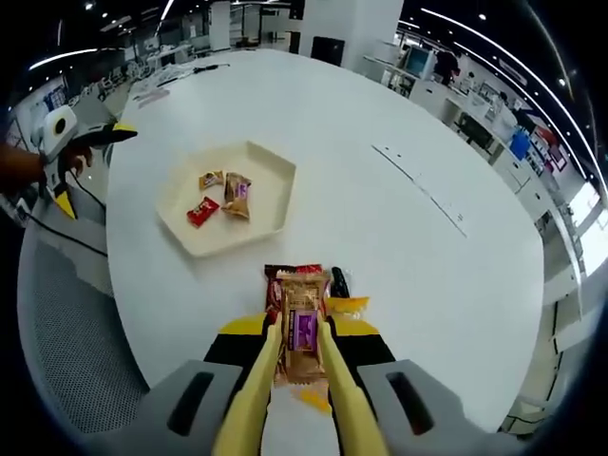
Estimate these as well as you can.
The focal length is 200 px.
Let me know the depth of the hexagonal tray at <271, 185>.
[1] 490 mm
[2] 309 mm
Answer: [2] 309 mm
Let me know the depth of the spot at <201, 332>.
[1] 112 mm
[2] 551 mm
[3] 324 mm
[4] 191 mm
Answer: [4] 191 mm
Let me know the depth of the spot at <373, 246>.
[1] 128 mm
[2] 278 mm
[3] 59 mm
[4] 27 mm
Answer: [2] 278 mm
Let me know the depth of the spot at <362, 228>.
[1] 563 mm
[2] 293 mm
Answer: [2] 293 mm
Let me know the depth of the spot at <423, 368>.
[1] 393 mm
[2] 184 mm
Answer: [2] 184 mm
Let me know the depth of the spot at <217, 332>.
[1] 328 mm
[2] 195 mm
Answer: [2] 195 mm
